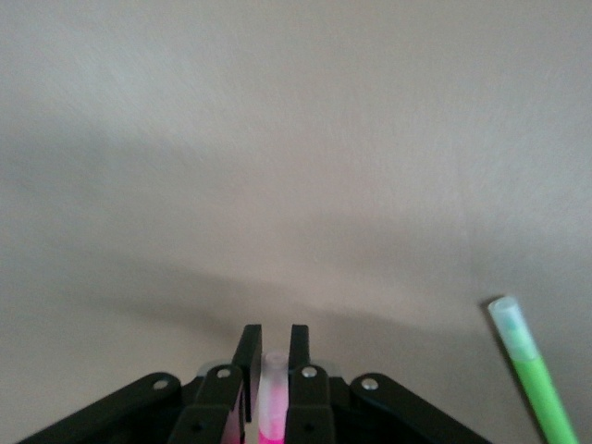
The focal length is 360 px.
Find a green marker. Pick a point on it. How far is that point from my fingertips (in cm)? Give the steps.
Where the fingertips would meet: at (276, 361), depth ≈ 16.4 cm
Green marker: at (506, 314), depth ≈ 20.5 cm
Forward = object depth − fingertip depth = 20.5 − 16.4 = 4.1 cm
Right of the fingertips ≈ 13.0 cm
Down from the fingertips ≈ -1.1 cm
Distance = √(forward² + right² + down²) = √(4.1² + 13.0² + (-1.1)²) = 13.7 cm
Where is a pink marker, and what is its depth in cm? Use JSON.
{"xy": [272, 397], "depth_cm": 15.2}
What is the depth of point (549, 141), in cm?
19.6
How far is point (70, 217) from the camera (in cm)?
21.5
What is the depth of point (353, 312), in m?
0.22
